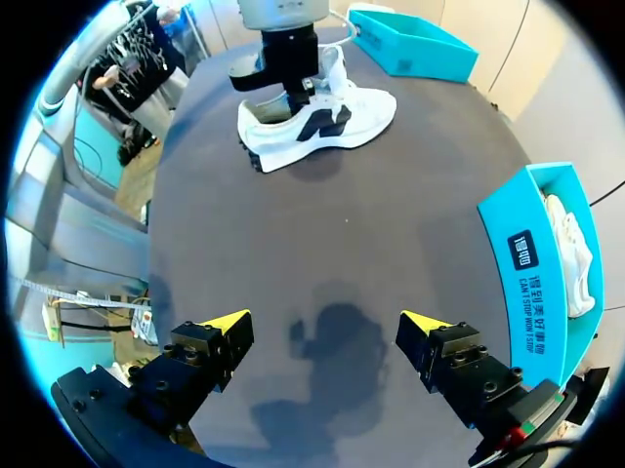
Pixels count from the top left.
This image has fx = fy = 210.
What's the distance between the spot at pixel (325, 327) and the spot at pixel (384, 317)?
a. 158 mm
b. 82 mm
b
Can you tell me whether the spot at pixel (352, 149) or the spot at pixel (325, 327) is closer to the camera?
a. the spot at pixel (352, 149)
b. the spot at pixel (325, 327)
b
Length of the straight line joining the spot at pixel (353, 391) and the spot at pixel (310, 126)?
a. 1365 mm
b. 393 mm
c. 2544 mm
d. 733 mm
b
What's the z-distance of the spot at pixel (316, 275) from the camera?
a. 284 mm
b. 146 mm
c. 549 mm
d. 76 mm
a
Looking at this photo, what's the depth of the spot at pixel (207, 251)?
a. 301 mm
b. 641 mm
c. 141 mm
a
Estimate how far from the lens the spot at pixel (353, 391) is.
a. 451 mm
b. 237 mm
b
